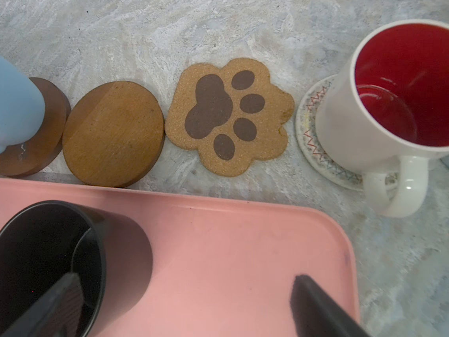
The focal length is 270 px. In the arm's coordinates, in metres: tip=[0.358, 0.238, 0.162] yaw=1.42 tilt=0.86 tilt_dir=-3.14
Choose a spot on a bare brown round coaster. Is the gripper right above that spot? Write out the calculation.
Bare brown round coaster: at (114, 133)
Spot straight below the gripper: (211, 266)
Gap right in the picture ≈ -0.094 m
Gap up in the picture ≈ 0.116 m
Picture right, in the arm's axes = (cos(yaw), sin(yaw)) = (cos(1.42), sin(1.42)) = (0.150, 0.989)
Picture up, in the arm's axes = (-sin(yaw), cos(yaw)) = (-0.989, 0.150)
Move = gap right · picture right + gap up · picture up = -0.094 · (0.150, 0.989) + 0.116 · (-0.989, 0.150) = (-0.129, -0.076) m
Target = tip + move = (0.358, 0.238) + (-0.129, -0.076) = (0.229, 0.162) m
Length of the move = √((-0.129)² + (-0.076)²) = 0.150 m
Lined up (within 0.02 m)? 0.150 ≥ 0.02, so no
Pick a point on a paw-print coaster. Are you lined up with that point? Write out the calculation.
Paw-print coaster: at (231, 114)
Spot straight below the gripper: (211, 266)
Gap right in the picture ≈ 0.025 m
Gap up in the picture ≈ 0.128 m
Picture right, in the arm's axes = (cos(yaw), sin(yaw)) = (cos(1.42), sin(1.42)) = (0.150, 0.989)
Picture up, in the arm's axes = (-sin(yaw), cos(yaw)) = (-0.989, 0.150)
Move = gap right · picture right + gap up · picture up = 0.025 · (0.150, 0.989) + 0.128 · (-0.989, 0.150) = (-0.123, 0.044) m
Target = tip + move = (0.358, 0.238) + (-0.123, 0.044) = (0.235, 0.282) m
Length of the move = √((-0.123)² + 0.044²) = 0.131 m
Lined up (within 0.02 m)? 0.131 ≥ 0.02, so no
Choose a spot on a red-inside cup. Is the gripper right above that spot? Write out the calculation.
Red-inside cup: at (416, 98)
Spot straight below the gripper: (211, 266)
Gap right in the picture ≈ 0.173 m
Gap up in the picture ≈ 0.118 m
Picture right, in the arm's axes = (cos(yaw), sin(yaw)) = (cos(1.42), sin(1.42)) = (0.150, 0.989)
Picture up, in the arm's axes = (-sin(yaw), cos(yaw)) = (-0.989, 0.150)
Move = gap right · picture right + gap up · picture up = 0.173 · (0.150, 0.989) + 0.118 · (-0.989, 0.150) = (-0.091, 0.189) m
Target = tip + move = (0.358, 0.238) + (-0.091, 0.189) = (0.267, 0.427) m
Length of the move = √((-0.091)² + 0.189²) = 0.210 m
Lined up (within 0.02 m)? 0.210 ≥ 0.02, so no
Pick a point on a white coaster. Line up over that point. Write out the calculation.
White coaster: at (306, 130)
Spot straight below the gripper: (211, 266)
Gap right in the picture ≈ 0.092 m
Gap up in the picture ≈ 0.107 m
Picture right, in the arm's axes = (cos(yaw), sin(yaw)) = (cos(1.42), sin(1.42)) = (0.150, 0.989)
Picture up, in the arm's axes = (-sin(yaw), cos(yaw)) = (-0.989, 0.150)
Move = gap right · picture right + gap up · picture up = 0.092 · (0.150, 0.989) + 0.107 · (-0.989, 0.150) = (-0.092, 0.107) m
Target = tip + move = (0.358, 0.238) + (-0.092, 0.107) = (0.266, 0.345) m
Length of the move = √((-0.092)² + 0.107²) = 0.141 m
Lined up to begin with (within 0.02 m)? 0.141 ≥ 0.02, so no
